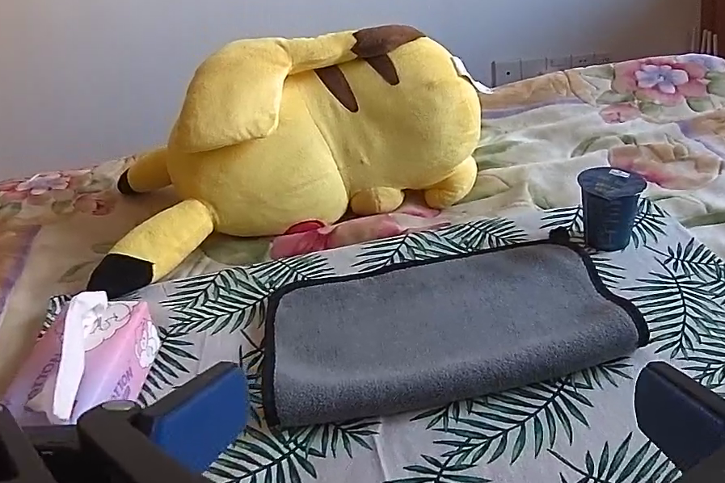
<question>Tell me the width of the dark blue cup @ <613, 191> in the real world. Use cm.</question>
<answer>That'd be about 5.4 cm.</answer>
<question>Estimate the true distance between the grey towel @ <429, 333> and the dark blue cup @ <613, 191>. Use cm.</question>
<answer>Roughly 22.7 cm in a straight line.</answer>
<question>Next: overall length of the dark blue cup @ <613, 191>. Use cm.</question>
<answer>close to 8.2 cm</answer>
<question>Could you check which is nearer to the camera, the dark blue cup @ <613, 191> or the grey towel @ <429, 333>?</question>
<answer>The grey towel is the nearer one.</answer>
